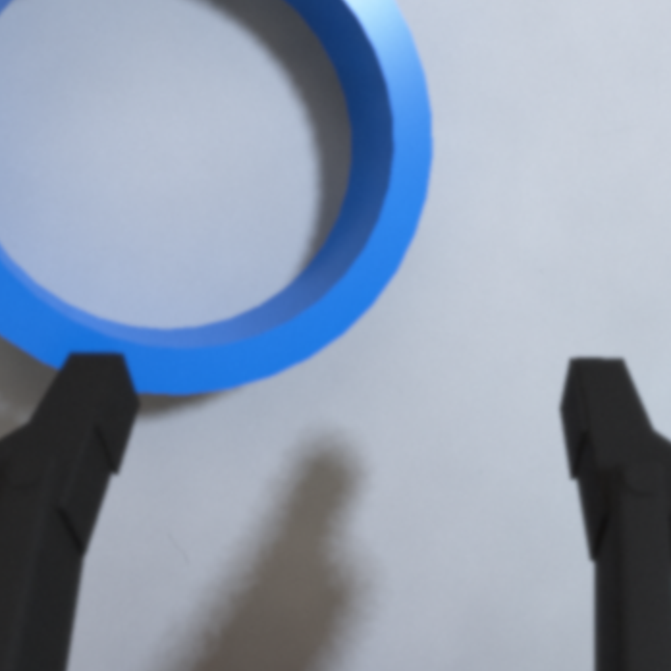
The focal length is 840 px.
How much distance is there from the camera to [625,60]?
7.93 inches

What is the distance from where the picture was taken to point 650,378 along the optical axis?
0.717ft

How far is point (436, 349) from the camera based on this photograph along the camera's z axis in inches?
7.72

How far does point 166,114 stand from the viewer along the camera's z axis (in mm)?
168

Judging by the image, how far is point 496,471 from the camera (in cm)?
20.7

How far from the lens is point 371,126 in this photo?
0.169 metres

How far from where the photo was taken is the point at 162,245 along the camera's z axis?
0.172m

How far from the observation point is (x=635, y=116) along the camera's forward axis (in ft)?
0.672

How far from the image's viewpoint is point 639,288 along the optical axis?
213mm
